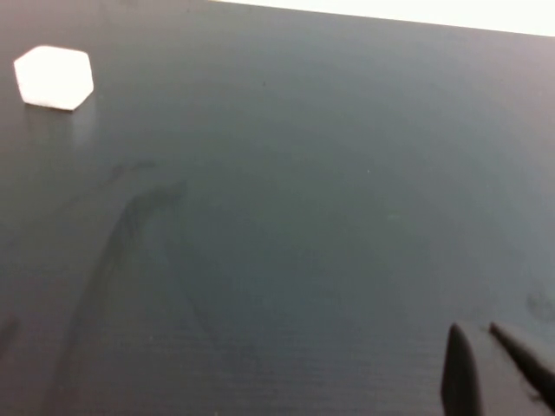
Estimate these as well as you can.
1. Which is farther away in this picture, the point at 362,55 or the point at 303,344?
The point at 362,55.
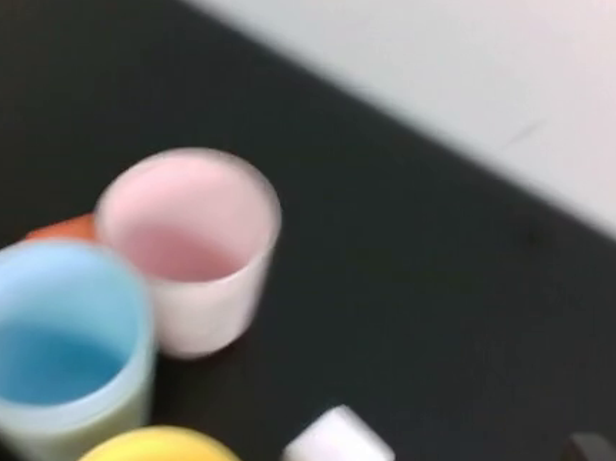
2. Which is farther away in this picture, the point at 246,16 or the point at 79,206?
The point at 246,16.
